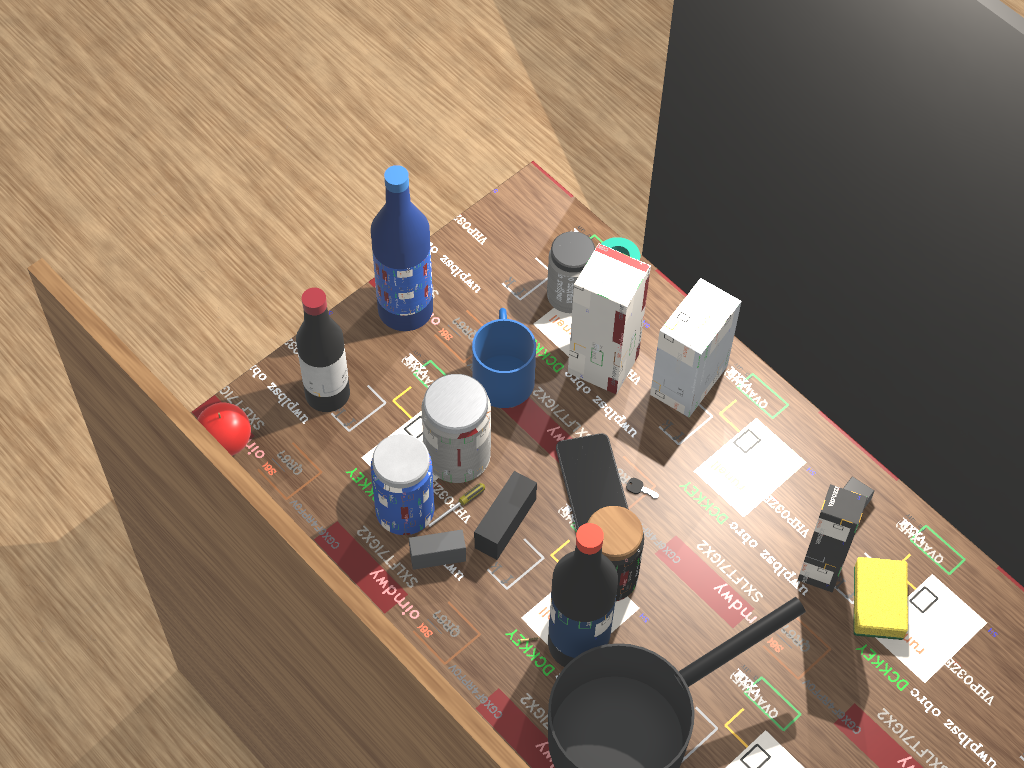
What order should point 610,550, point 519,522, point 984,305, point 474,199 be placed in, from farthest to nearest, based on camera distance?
point 474,199 > point 984,305 > point 519,522 > point 610,550

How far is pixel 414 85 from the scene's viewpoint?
11.987ft

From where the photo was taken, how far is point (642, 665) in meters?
2.249

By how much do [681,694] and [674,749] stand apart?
77 mm

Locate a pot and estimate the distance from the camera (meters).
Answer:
(637, 701), 2.276 meters

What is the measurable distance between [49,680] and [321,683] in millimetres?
999

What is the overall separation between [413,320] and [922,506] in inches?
28.14

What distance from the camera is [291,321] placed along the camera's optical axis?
3.374m

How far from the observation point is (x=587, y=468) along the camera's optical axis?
243.4cm

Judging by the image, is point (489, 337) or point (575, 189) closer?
point (489, 337)

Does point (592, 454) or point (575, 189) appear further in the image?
point (575, 189)

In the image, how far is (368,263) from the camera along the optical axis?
343.9 centimetres

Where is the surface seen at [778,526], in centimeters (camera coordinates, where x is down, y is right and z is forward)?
(18.3, 34.2, 240.3)

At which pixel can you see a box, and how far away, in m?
(832, 538), 2.241 m

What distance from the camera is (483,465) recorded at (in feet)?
7.932

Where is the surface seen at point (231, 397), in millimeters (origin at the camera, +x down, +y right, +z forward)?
(18, -373, 2491)

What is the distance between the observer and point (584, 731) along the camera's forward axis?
88.82 inches

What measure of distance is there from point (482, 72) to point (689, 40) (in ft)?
3.273

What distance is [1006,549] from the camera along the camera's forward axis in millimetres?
2915
